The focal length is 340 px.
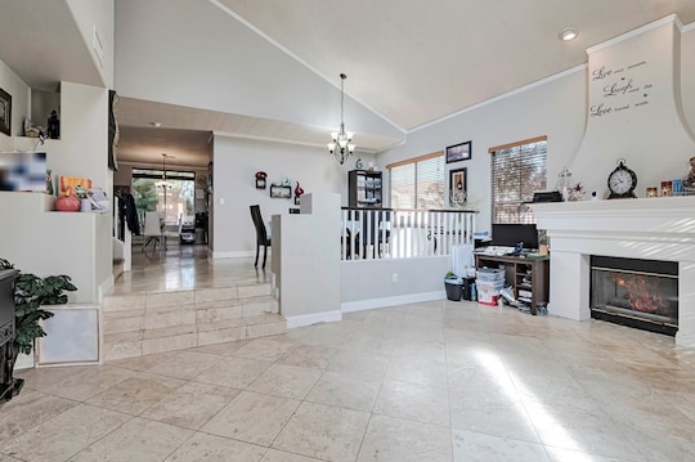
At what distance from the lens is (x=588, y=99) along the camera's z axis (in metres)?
4.31

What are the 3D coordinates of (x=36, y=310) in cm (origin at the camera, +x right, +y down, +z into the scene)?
(-239, 61, 249)

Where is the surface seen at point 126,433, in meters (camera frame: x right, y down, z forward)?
(-1.23, 1.12, 1.84)

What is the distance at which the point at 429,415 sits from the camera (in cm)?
211

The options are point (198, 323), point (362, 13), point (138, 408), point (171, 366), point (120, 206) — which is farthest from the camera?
point (120, 206)

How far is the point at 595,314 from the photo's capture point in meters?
4.26

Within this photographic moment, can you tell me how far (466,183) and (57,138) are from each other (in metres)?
5.76

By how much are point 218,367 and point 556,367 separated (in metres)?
2.73

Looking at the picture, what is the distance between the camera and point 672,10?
3525 millimetres

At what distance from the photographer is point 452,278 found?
5.23 metres

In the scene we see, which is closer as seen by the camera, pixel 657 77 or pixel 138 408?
pixel 138 408

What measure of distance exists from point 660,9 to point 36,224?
629 centimetres

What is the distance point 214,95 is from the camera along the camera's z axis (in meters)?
4.92

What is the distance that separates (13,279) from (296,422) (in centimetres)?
218

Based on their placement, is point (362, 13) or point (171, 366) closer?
point (171, 366)

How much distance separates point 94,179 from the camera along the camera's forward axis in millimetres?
3452

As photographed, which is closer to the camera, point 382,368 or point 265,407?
point 265,407

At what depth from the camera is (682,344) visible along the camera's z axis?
135 inches

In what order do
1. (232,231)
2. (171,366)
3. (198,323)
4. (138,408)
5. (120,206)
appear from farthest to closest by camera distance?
1. (232,231)
2. (120,206)
3. (198,323)
4. (171,366)
5. (138,408)

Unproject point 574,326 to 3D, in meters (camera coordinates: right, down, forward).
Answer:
(2.54, 1.07, 3.99)

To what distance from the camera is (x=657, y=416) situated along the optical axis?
2.17 meters

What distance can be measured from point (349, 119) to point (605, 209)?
423 cm

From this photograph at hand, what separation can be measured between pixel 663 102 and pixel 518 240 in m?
2.17
